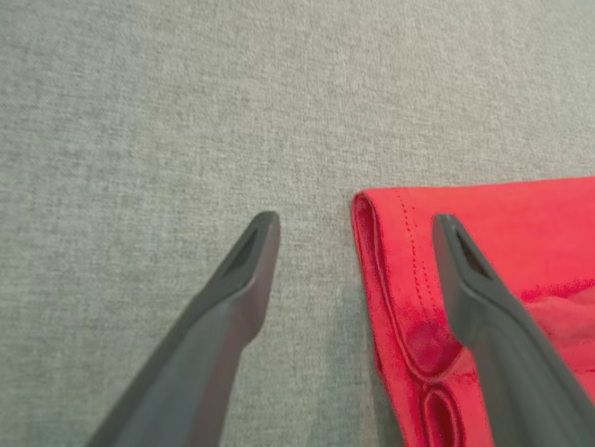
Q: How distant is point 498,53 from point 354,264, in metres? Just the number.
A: 0.169
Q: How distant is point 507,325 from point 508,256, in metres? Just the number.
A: 0.108
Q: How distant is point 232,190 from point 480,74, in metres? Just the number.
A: 0.156
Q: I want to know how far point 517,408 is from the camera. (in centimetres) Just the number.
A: 6.0
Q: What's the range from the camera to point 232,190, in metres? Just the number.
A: 0.139
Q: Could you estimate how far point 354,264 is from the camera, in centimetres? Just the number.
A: 14.4
